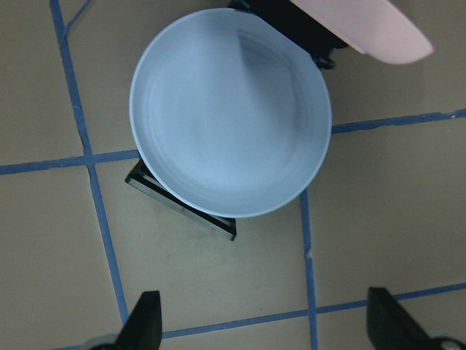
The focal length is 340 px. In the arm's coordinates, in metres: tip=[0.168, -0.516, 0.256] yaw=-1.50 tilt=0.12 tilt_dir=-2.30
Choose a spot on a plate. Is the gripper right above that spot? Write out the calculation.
Plate: at (230, 114)
Where the gripper would land: (232, 194)
Gap right in the image ≈ 0.002 m
Gap up in the image ≈ 0.081 m
Image right, in the arm's axes = (cos(yaw), sin(yaw)) = (cos(-1.50), sin(-1.50)) = (0.071, -0.997)
Image up, in the arm's axes = (-sin(yaw), cos(yaw)) = (0.997, 0.071)
Move = gap right × image right + gap up × image up = 0.002 × (0.071, -0.997) + 0.081 × (0.997, 0.071) = (0.081, 0.004) m
Target = tip + move = (0.168, -0.516) + (0.081, 0.004) = (0.249, -0.512) m
Length of the move = √(0.081² + 0.004²) = 0.081 m
Lined up (within 0.02 m)? 0.081 ≥ 0.02, so no
